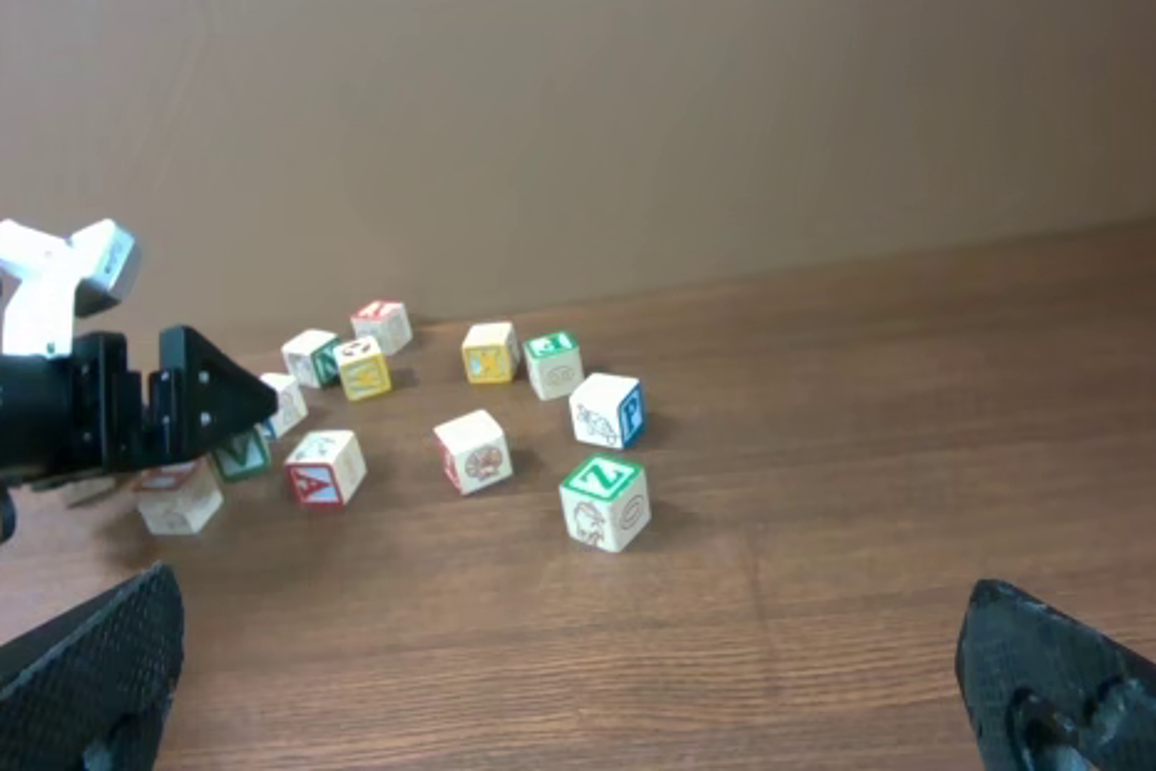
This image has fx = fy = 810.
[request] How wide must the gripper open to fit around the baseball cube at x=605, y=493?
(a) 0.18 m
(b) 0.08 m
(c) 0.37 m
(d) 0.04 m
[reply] (d) 0.04 m
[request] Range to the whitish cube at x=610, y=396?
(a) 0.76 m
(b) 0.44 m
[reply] (b) 0.44 m
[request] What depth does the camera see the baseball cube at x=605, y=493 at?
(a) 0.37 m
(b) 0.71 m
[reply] (a) 0.37 m
